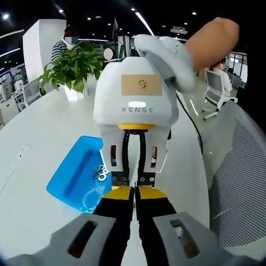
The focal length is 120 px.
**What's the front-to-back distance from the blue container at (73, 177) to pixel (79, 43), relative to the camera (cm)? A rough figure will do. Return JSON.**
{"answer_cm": 20}

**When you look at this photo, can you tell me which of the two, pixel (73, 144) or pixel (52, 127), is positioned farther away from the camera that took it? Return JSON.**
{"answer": "pixel (52, 127)"}

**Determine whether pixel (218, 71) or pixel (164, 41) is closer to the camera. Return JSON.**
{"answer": "pixel (164, 41)"}

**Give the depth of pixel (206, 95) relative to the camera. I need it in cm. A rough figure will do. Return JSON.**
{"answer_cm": 168}

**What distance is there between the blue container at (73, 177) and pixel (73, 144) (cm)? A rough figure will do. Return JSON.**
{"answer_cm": 13}

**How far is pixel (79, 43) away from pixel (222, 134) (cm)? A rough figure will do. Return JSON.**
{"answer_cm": 74}

